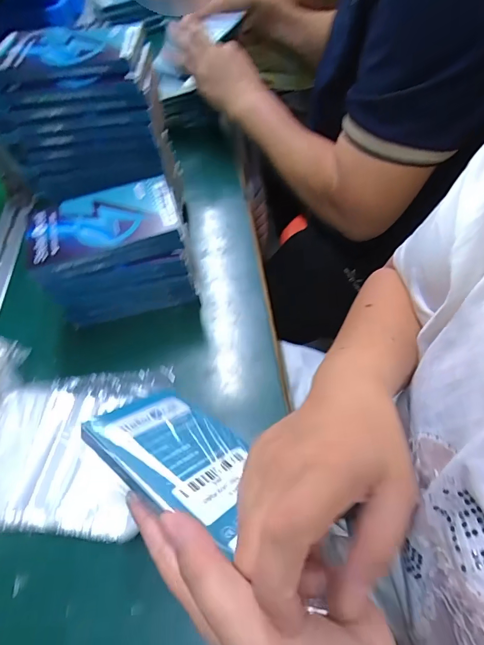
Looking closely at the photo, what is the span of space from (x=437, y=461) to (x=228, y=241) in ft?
1.072

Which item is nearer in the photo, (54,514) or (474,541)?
(474,541)

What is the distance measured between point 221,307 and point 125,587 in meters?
0.252

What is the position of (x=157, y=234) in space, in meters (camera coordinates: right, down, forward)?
(-0.073, -0.077, 0.341)

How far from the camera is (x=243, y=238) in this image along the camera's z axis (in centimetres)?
47.9

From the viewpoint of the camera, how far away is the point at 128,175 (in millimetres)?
430

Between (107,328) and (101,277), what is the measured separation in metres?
0.075

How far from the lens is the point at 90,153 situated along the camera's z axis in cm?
40.0

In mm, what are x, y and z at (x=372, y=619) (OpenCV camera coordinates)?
(59, 133, 176)

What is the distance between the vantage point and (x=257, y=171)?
2.422ft

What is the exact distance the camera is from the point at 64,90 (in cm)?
35.7

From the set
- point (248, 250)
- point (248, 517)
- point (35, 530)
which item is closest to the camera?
point (248, 517)

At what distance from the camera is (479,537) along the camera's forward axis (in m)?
0.204

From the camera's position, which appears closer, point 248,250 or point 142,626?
point 142,626

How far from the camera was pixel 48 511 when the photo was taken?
0.992 ft

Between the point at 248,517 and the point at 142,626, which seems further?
the point at 142,626

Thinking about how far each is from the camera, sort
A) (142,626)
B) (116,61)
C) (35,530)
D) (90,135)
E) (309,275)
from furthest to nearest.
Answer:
(309,275) → (90,135) → (116,61) → (35,530) → (142,626)

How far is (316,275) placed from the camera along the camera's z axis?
682 millimetres

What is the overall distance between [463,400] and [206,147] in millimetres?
579

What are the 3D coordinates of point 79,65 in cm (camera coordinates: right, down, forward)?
(-14.3, -22.7, 34.6)

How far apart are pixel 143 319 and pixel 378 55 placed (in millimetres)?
343

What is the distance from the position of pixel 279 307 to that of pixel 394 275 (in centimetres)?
37.2

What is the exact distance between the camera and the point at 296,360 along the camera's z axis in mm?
524
